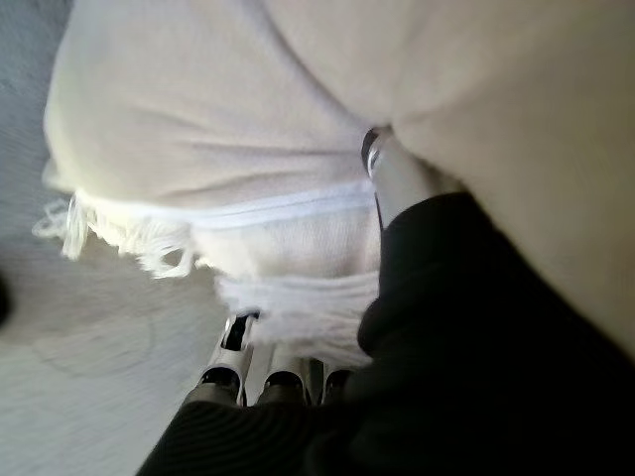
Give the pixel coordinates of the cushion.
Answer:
[199,118]

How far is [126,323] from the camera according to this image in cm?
29.1
